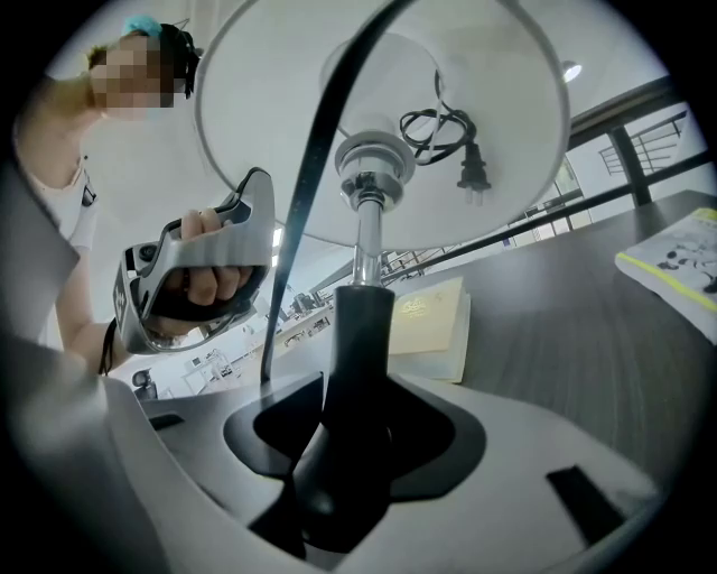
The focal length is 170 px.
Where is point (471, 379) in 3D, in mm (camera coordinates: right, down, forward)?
(116, 97, 144)

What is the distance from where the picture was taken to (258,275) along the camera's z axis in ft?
0.435

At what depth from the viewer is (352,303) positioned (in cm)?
7.1

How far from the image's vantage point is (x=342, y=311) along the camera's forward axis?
7.2 cm

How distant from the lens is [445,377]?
0.517ft

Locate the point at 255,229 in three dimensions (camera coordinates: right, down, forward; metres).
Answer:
(-0.078, -0.043, 0.112)

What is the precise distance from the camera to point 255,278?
133 millimetres

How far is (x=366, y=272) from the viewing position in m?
0.074

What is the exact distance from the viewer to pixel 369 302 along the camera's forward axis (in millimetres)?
71

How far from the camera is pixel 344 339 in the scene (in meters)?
0.071

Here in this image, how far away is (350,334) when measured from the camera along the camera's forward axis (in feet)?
0.231
